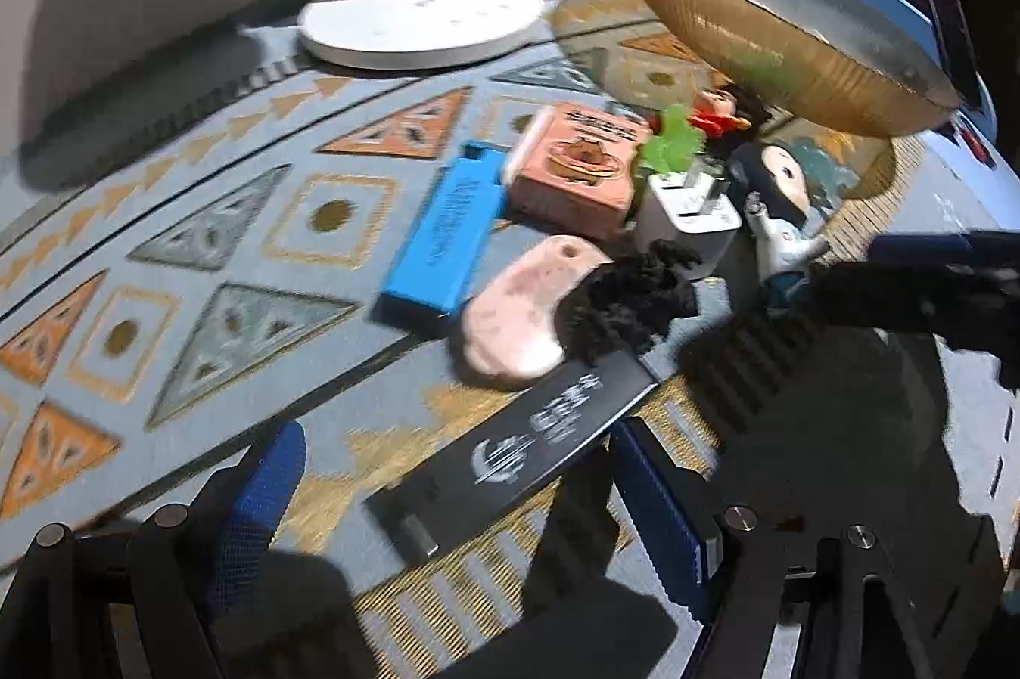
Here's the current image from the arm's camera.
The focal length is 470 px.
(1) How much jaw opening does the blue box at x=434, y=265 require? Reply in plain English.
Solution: Roughly 0.02 m.
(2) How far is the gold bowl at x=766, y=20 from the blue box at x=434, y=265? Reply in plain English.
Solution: About 0.18 m apart.
